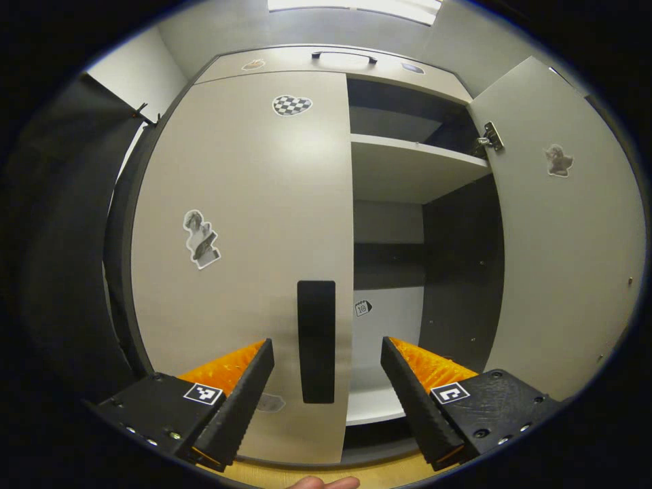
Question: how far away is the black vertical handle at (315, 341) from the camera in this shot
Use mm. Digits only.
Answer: 156

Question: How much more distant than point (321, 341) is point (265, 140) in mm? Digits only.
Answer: 42

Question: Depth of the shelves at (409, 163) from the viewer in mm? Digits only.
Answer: 267

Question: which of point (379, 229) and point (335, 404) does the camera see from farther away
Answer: point (379, 229)

